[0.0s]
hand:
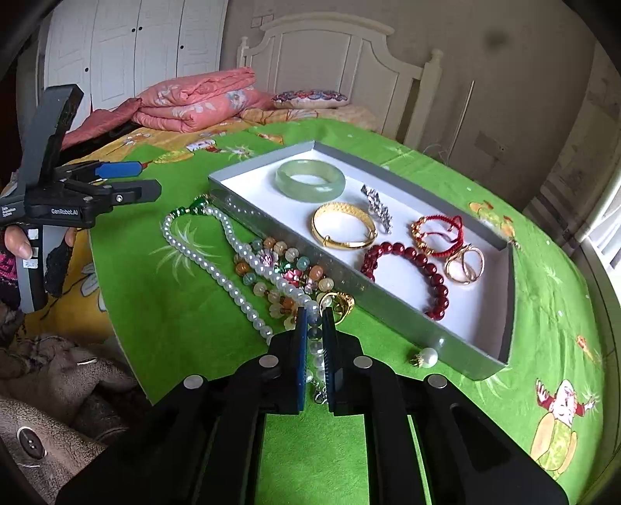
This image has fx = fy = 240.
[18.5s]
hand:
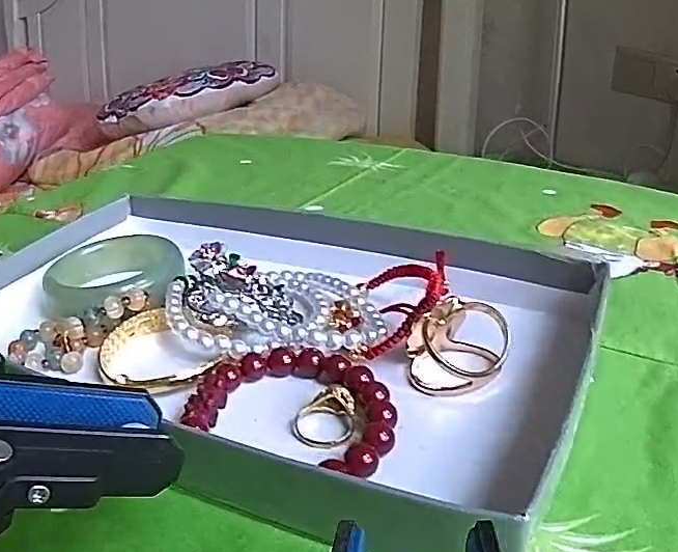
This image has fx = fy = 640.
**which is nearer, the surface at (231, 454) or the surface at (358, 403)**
The surface at (231, 454).

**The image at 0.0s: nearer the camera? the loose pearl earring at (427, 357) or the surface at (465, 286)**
The loose pearl earring at (427, 357).

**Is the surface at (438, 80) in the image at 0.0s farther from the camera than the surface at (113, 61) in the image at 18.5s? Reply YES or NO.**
NO.

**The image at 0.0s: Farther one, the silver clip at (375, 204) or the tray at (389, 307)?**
The silver clip.

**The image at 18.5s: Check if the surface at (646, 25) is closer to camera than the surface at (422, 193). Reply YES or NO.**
NO.

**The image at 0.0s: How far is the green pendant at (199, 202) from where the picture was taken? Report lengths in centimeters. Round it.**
Approximately 22 cm.

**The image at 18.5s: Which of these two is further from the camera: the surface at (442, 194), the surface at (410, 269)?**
The surface at (442, 194).

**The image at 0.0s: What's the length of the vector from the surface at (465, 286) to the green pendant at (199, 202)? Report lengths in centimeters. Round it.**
Approximately 27 cm.

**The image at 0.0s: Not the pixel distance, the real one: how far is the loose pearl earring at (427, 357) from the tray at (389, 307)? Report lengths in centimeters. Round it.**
Approximately 4 cm.

